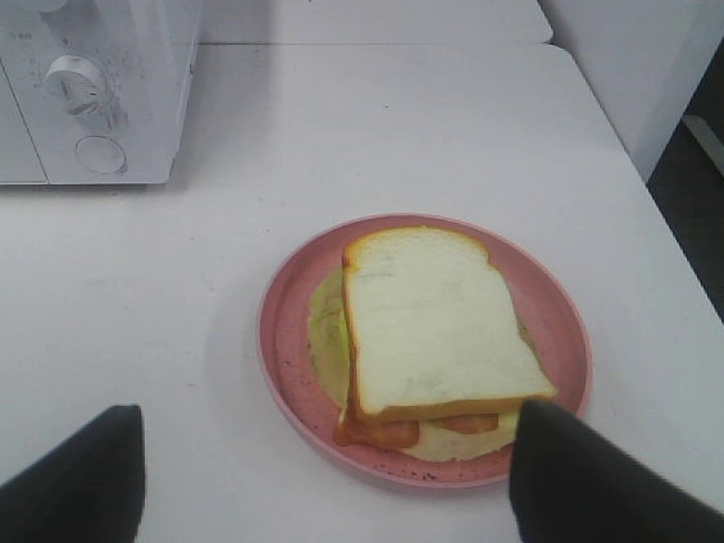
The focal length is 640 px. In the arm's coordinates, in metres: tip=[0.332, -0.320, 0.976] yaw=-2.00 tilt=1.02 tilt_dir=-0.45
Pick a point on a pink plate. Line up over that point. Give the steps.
Pink plate: pixel (291, 347)
Going straight down, the gripper lands: below the image
Offset right in the image ≈ -0.012 m
Offset up in the image ≈ 0.173 m
Image right, in the arm's axes = (cos(yaw), sin(yaw)) = (cos(-2.00), sin(-2.00)) = (-0.416, -0.909)
Image up, in the arm's axes = (-sin(yaw), cos(yaw)) = (0.909, -0.416)
Move = offset right × image right + offset up × image up = -0.012 × (-0.416, -0.909) + 0.173 × (0.909, -0.416) = (0.162, -0.061) m
Target = tip + move = (0.332, -0.320) + (0.162, -0.061) = (0.494, -0.381) m
Distance to move = √(0.162² + (-0.061)²) = 0.173 m
Lined up already (within 0.02 m)? 0.173 ≥ 0.02, so no
